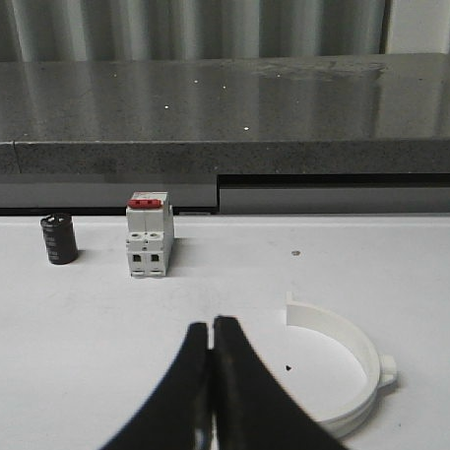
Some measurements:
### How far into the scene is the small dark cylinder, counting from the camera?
48.3 cm.

